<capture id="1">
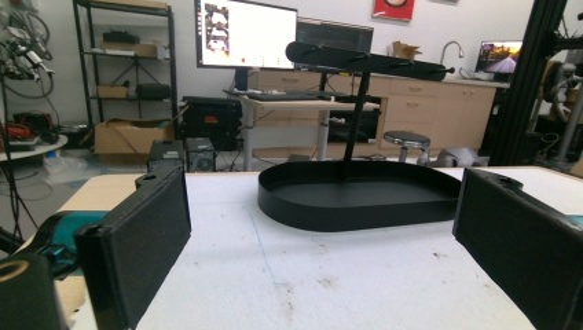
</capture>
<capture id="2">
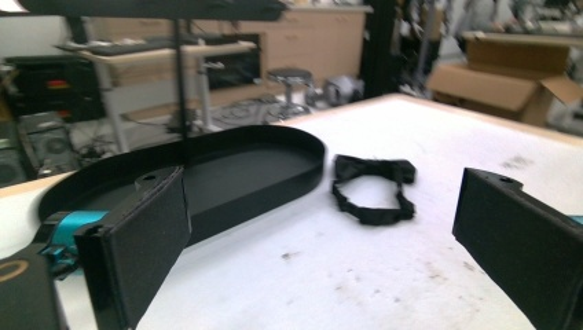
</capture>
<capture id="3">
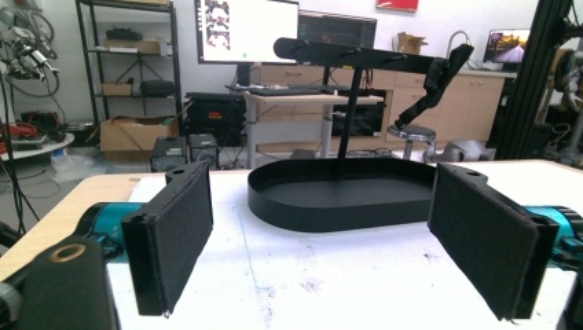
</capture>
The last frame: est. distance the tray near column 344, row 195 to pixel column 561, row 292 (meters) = 0.2
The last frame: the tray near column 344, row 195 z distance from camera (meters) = 0.4
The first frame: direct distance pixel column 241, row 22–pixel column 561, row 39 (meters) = 1.4
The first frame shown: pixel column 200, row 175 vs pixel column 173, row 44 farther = pixel column 173, row 44
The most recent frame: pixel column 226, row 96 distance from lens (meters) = 2.7
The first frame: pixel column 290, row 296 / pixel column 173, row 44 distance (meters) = 2.9
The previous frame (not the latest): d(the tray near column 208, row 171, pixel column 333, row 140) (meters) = 0.2
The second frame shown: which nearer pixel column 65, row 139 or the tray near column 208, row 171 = tray near column 208, row 171
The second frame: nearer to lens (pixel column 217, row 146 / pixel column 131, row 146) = pixel column 217, row 146
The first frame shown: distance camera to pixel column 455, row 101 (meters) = 3.1
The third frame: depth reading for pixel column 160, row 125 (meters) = 2.3
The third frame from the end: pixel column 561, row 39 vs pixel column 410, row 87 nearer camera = pixel column 561, row 39
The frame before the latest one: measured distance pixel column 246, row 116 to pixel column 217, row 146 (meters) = 2.1
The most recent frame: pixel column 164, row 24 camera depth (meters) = 2.8
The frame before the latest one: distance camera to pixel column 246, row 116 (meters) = 2.5
